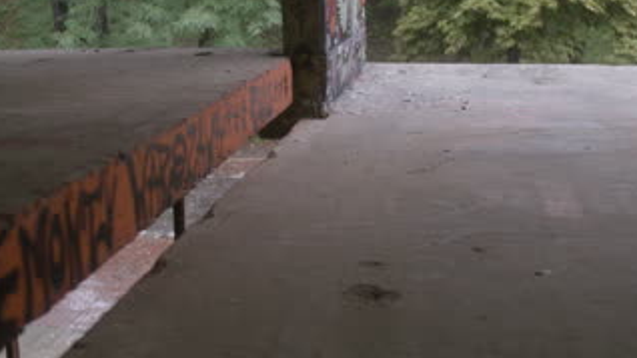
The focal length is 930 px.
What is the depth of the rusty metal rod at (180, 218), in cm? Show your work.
Edges: (179, 198), (179, 237)
Actual span ≈ 17.9 cm
Apparent span = 237 - 198 = 39 px
Distance = focal length * actual span / apparent span = 930 * 17.9 / 39 = 426.8 cm
